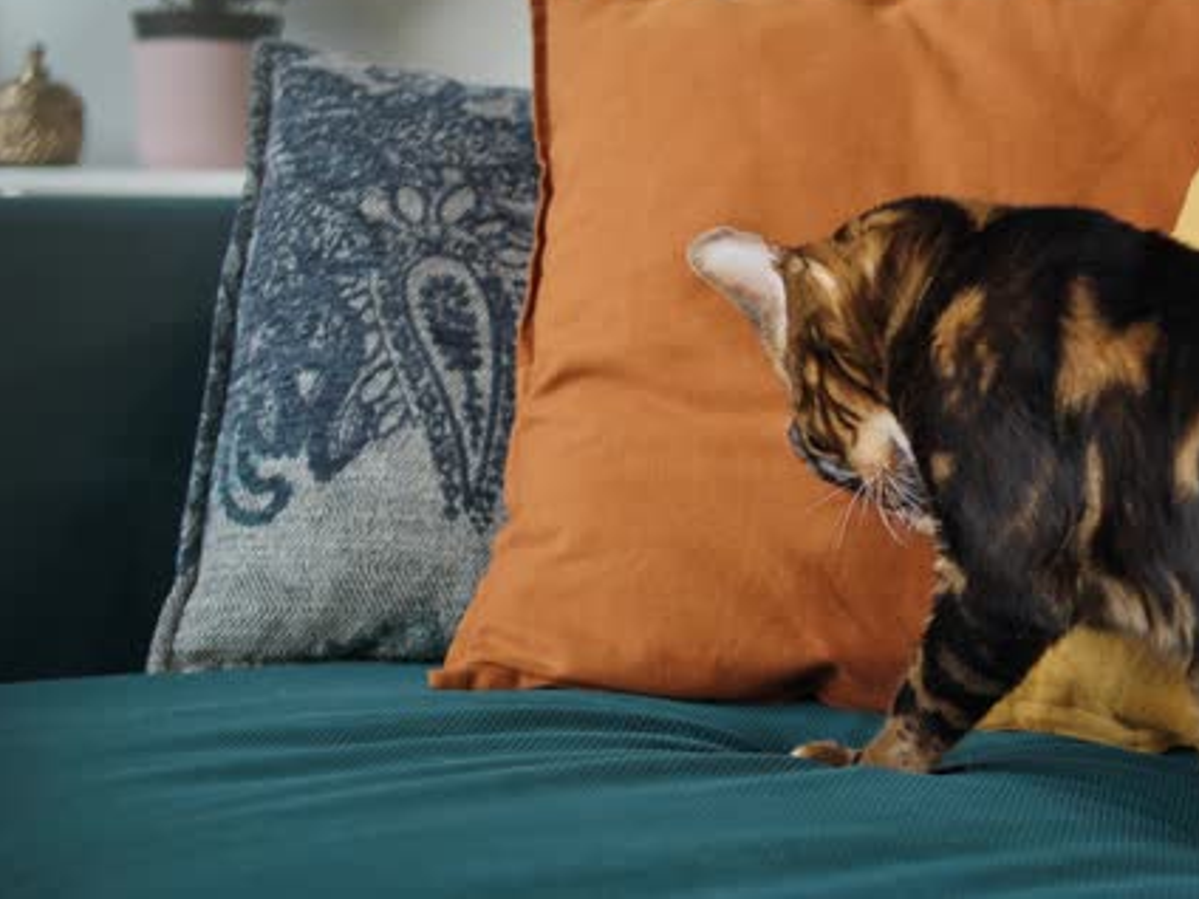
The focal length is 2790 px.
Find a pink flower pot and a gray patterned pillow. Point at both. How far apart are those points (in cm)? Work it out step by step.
Pink flower pot: pixel (193, 89), depth ≈ 266.5 cm
Gray patterned pillow: pixel (357, 371), depth ≈ 180.1 cm
Gap across the image ≈ 41.6 cm
Depth gap = 266.5 − 180.1 = 86.4 cm
Total distance = √(gap across the image² + depth gap²) = √(41.6² + 86.4²) = 95.9 cm
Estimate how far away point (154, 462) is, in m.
1.876
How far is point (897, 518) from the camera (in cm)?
164.0
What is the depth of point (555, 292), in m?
1.764
